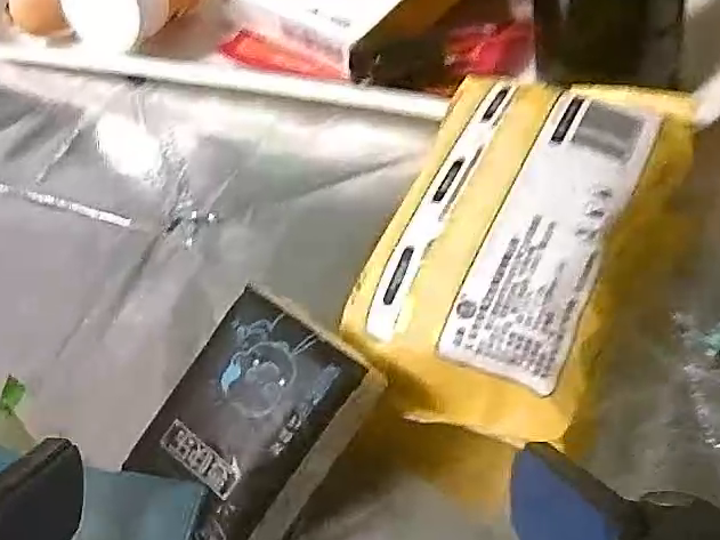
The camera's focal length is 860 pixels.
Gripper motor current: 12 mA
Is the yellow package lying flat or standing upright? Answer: Lying flat
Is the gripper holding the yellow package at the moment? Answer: No, it isn't
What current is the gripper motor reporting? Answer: 12 mA
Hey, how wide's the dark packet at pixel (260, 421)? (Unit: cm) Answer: About 5 cm
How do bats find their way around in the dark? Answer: Many bats use echolocation, making calls and listening for the echoes.
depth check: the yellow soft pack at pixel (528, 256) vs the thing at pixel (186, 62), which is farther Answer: The thing at pixel (186, 62)
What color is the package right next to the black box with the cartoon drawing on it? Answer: Yellow
